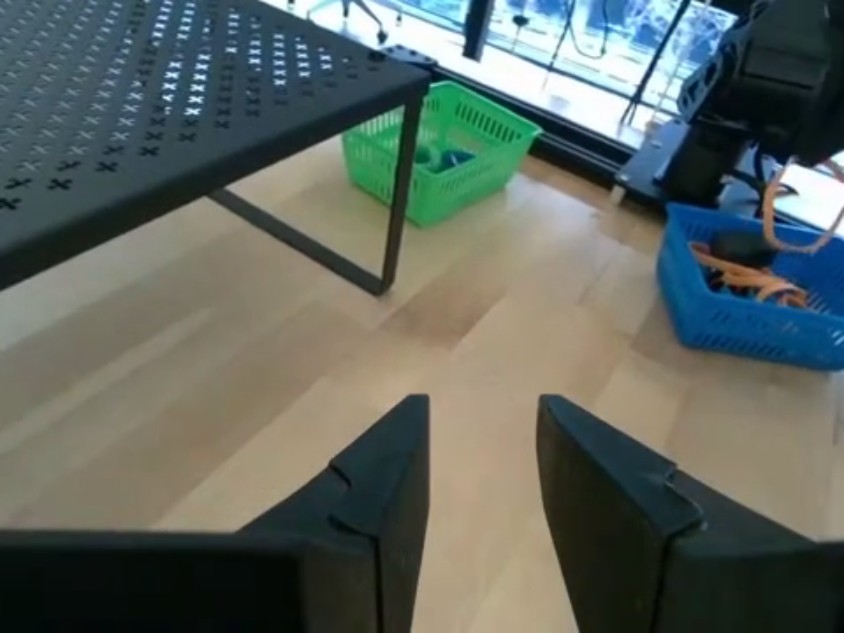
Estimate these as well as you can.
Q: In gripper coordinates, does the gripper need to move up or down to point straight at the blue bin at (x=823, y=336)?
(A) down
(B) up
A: A
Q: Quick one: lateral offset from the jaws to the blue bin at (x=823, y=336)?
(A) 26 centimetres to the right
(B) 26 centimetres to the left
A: A
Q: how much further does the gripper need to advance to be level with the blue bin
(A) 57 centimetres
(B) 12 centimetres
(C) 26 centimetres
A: C
